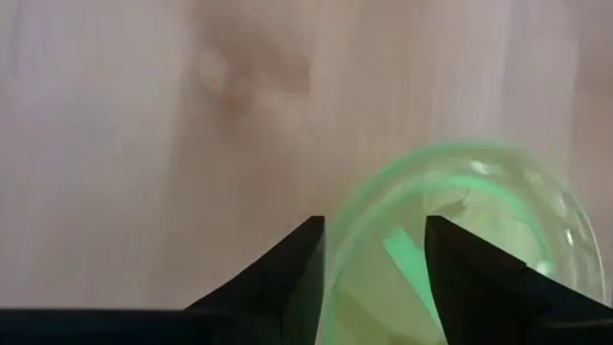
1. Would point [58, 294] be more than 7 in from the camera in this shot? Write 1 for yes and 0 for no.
0
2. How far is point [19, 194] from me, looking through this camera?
5.0 in
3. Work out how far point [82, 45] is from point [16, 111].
1.1 in
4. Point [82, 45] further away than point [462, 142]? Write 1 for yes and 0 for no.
0
